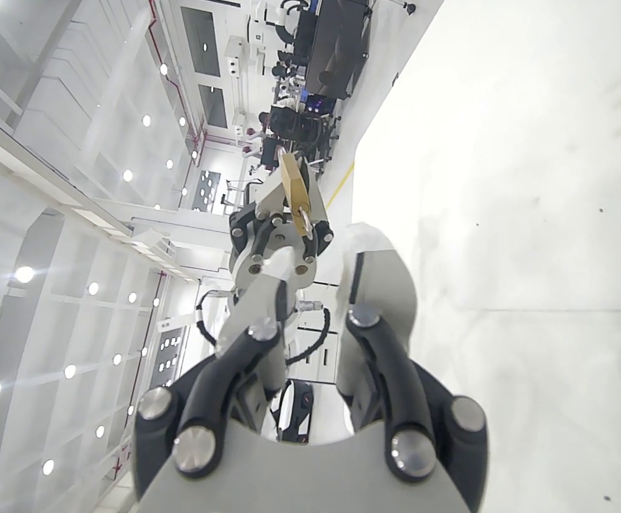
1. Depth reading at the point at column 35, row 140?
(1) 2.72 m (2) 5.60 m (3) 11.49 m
1
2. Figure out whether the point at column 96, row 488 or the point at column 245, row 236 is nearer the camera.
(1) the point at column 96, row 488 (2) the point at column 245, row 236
2
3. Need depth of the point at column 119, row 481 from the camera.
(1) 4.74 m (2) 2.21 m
1
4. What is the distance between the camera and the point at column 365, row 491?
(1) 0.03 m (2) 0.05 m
2
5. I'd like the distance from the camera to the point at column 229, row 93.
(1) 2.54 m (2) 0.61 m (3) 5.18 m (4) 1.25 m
3
